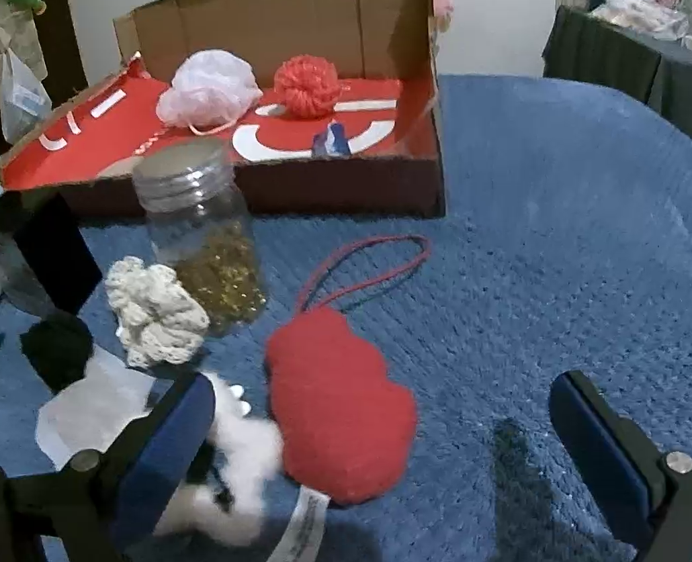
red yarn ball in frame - yes
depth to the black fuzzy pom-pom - 149 mm
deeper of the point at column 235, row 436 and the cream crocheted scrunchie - the cream crocheted scrunchie
